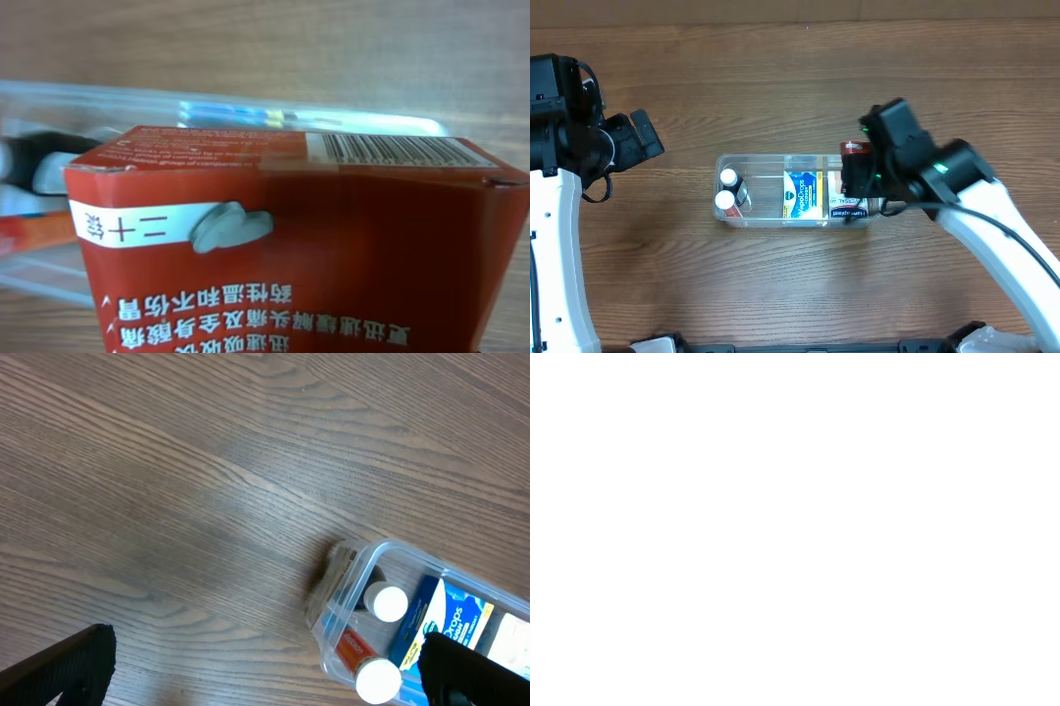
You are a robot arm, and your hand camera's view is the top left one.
the container @ x=0, y=102 forward offset from fingertips along the tool axis - 29 centimeters.
left/right shift for the container @ x=0, y=102 - Left by 29 centimeters.
Own-frame vertical TCP shift toward the container @ x=0, y=102 - Up.
fingertips to the red box @ x=294, y=272 - 4 centimeters.
